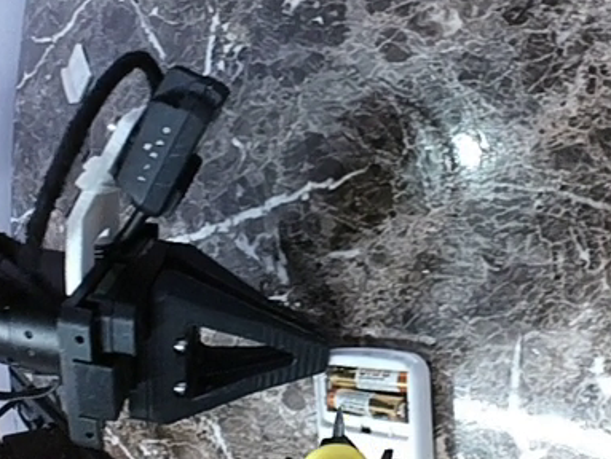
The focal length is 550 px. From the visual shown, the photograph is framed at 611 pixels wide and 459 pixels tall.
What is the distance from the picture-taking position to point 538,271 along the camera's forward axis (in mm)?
180

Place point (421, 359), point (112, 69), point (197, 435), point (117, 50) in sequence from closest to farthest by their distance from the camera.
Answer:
1. point (112, 69)
2. point (421, 359)
3. point (197, 435)
4. point (117, 50)

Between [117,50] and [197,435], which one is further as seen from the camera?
[117,50]

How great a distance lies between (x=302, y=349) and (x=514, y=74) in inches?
5.43

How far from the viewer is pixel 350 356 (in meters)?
0.231

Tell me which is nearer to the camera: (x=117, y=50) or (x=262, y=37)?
(x=262, y=37)

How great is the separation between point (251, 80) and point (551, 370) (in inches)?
8.02

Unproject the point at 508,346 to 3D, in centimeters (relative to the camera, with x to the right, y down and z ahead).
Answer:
(7.4, 4.4, 18.9)

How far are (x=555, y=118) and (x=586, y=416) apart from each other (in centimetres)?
10.6

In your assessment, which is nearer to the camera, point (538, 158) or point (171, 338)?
point (538, 158)

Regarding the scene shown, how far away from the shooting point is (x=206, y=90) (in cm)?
18.8

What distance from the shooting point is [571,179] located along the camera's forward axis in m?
0.170

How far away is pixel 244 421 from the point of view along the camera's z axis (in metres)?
0.297

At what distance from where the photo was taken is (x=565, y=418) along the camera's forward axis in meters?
0.173

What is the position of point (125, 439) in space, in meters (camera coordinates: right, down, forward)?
(-0.148, 0.171, 0.409)

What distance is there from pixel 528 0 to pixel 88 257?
0.194 metres

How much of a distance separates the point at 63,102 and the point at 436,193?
401 millimetres

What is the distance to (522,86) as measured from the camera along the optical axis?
0.594 feet

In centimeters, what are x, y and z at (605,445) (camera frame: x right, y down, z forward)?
(10.4, 7.7, 16.2)

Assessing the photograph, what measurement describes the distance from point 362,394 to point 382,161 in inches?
3.90

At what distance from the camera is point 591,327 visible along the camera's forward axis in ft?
0.547

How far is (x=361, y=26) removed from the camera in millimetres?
230

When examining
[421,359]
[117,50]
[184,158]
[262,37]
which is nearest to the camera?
[184,158]
